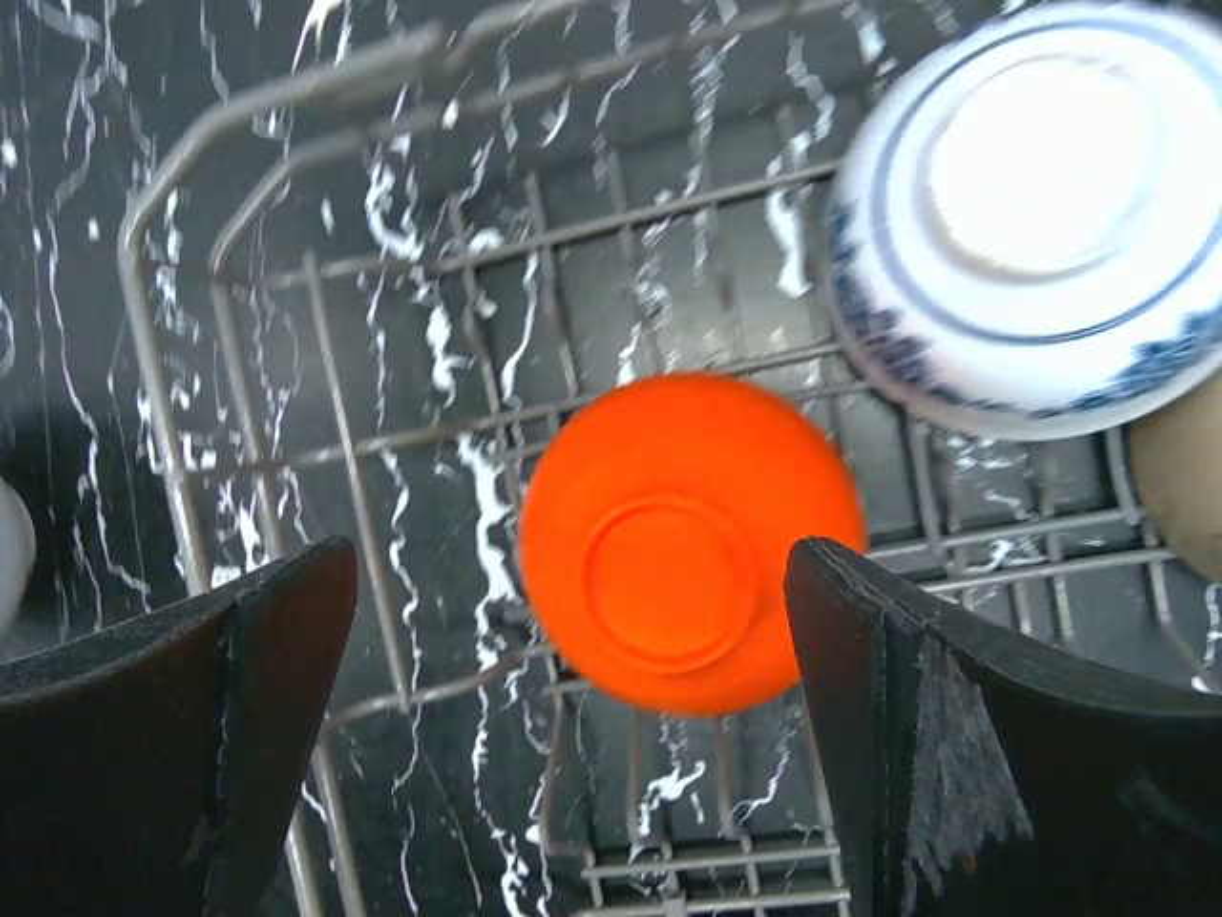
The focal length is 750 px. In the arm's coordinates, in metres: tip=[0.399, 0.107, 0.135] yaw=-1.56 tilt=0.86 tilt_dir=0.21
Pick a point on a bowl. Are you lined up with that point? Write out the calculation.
Bowl: pixel (673, 497)
Where the gripper would land if it went straight down: (618, 520)
Error right in the picture ≈ 0.014 m
Error up in the picture ≈ 0.007 m
Picture right, in the arm's axes = (cos(yaw), sin(yaw)) = (cos(-1.56), sin(-1.56)) = (0.011, -1.000)
Picture up, in the arm's axes = (-sin(yaw), cos(yaw)) = (1.000, 0.011)
Move = error right · picture right + error up · picture up = 0.014 · (0.011, -1.000) + 0.007 · (1.000, 0.011) = (0.007, -0.014) m
Goal = tip + move = (0.399, 0.107) + (0.007, -0.014) = (0.406, 0.093) m
Distance to move = √(0.007² + (-0.014)²) = 0.016 m
Lined up (within 0.02 m)? 0.016 < 0.02, so yes
